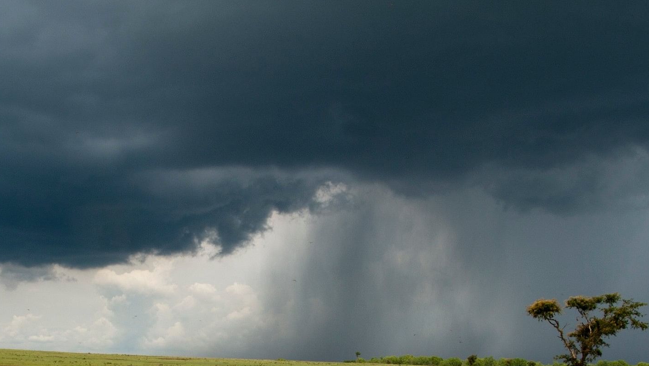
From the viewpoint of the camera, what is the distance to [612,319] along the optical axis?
244 feet

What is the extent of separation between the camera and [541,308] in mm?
76026

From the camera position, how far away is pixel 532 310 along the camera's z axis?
251 feet

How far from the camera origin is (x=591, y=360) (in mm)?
75396
